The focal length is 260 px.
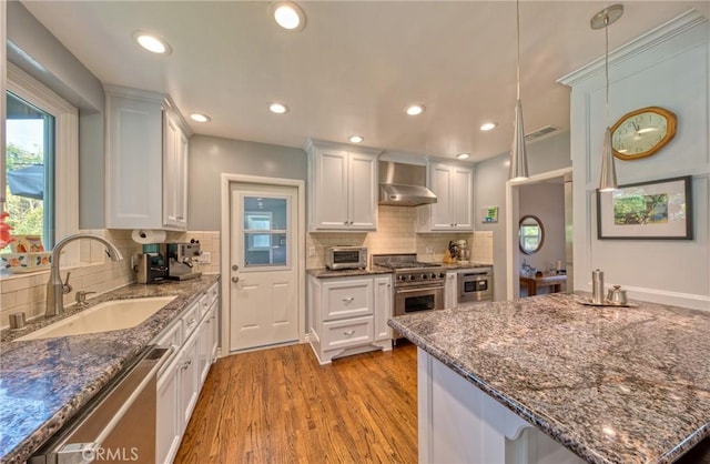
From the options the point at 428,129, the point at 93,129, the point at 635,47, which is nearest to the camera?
the point at 635,47

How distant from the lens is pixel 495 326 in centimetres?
110

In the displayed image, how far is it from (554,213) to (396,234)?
363 cm

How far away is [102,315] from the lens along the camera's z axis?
157 cm

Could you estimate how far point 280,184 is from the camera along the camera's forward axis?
123 inches

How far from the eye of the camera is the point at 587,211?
68.4 inches

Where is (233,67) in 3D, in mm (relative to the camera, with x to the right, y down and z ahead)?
(-788, -1068, 1680)

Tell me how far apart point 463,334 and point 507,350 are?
169 millimetres

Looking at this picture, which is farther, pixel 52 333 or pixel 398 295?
pixel 398 295

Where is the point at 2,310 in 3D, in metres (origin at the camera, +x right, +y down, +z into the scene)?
(-1.56, 0.35, 1.15)

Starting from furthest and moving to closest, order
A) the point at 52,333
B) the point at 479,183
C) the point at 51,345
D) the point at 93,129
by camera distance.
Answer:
the point at 479,183, the point at 93,129, the point at 52,333, the point at 51,345

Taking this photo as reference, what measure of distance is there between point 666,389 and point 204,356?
261 cm

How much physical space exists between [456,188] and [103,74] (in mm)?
3800

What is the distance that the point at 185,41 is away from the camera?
4.79ft

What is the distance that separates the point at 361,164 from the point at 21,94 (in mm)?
2615

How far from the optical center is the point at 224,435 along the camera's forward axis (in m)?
1.72

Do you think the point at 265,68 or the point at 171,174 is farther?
the point at 171,174

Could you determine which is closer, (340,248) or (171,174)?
(171,174)

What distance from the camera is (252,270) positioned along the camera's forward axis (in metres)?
3.01

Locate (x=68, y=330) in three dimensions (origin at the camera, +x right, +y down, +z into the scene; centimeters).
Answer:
(-147, 50, 133)

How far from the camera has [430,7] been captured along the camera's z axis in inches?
48.8

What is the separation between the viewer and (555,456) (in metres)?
0.86

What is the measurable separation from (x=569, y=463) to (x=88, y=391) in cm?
153
